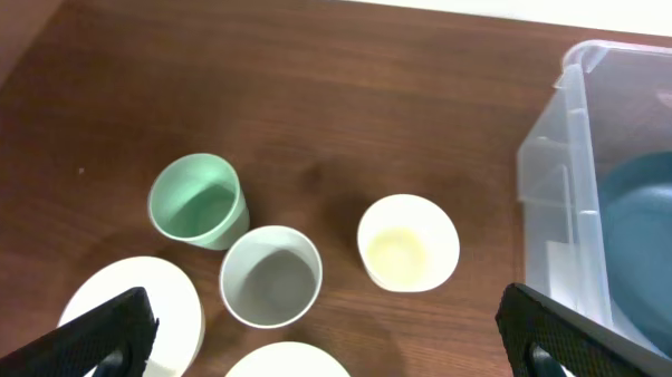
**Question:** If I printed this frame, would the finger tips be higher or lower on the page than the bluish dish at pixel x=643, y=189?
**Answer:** lower

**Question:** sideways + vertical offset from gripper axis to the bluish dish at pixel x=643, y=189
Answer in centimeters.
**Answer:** right: 30.9, then down: 9.4

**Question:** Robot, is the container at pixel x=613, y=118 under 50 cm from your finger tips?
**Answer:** yes

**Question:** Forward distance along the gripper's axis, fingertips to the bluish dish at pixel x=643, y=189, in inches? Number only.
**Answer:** 9.6

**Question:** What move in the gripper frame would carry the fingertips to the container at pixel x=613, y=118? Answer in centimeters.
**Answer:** right: 27.3, then down: 2.9, then forward: 26.7

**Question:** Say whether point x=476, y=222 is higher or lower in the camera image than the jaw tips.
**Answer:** higher

